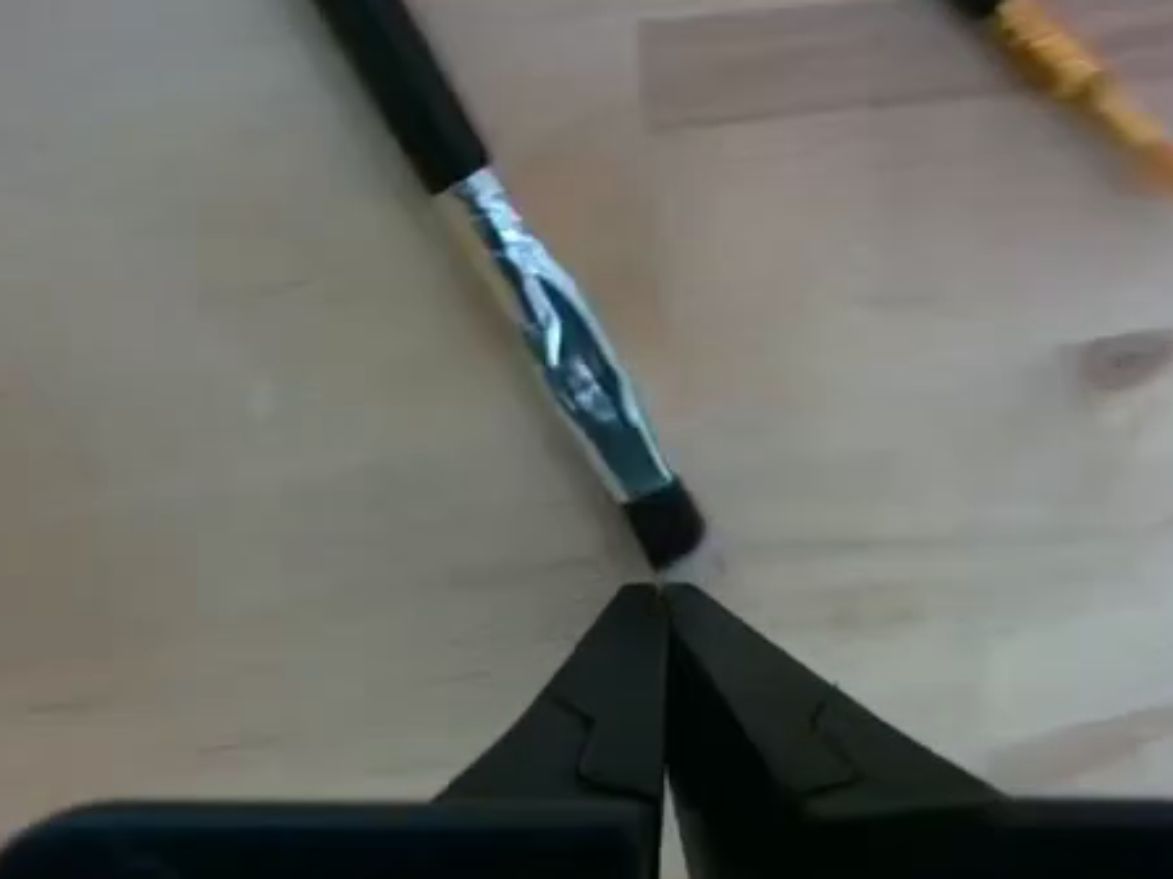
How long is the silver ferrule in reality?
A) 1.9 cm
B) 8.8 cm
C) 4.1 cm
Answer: C) 4.1 cm
